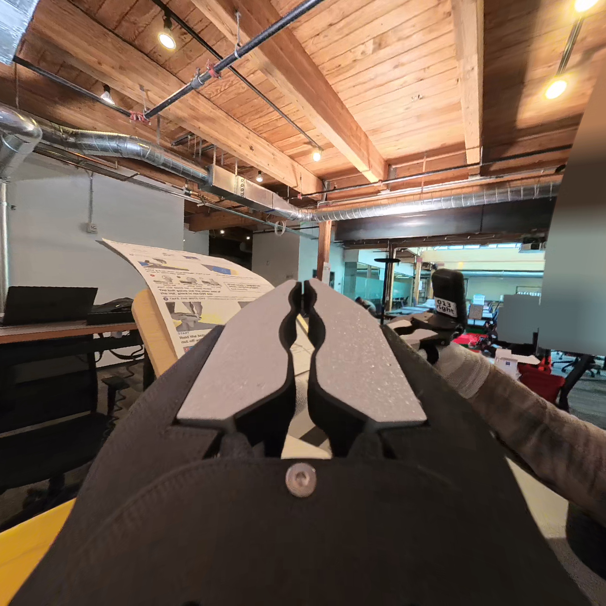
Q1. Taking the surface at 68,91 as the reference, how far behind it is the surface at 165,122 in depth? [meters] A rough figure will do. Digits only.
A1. 0.6

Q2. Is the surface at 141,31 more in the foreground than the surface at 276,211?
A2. yes

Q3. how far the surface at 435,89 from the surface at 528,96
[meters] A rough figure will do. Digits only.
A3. 1.0

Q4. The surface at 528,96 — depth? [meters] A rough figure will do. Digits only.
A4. 2.6

